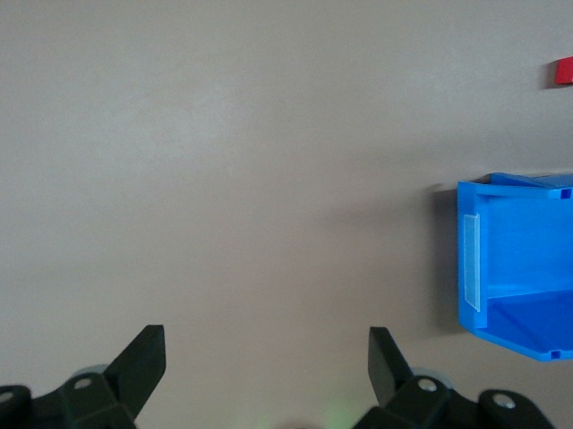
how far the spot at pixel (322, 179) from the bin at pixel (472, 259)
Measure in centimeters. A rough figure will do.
27
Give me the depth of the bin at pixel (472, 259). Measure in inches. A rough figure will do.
21
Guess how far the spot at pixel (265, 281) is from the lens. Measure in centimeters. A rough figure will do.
60
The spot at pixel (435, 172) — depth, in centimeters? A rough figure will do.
56
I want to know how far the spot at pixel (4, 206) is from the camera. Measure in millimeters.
577
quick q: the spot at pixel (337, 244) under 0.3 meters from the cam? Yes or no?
No
